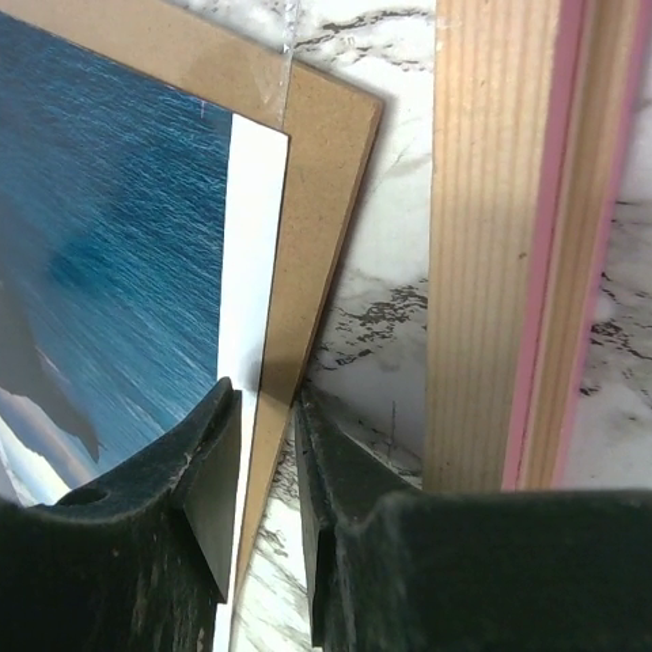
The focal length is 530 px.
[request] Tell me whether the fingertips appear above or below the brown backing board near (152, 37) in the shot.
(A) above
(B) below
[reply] B
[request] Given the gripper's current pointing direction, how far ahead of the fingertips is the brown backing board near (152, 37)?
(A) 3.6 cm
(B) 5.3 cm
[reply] B
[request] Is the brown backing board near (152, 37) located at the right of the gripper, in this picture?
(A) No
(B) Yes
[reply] A
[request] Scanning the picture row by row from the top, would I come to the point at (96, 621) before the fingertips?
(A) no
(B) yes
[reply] A
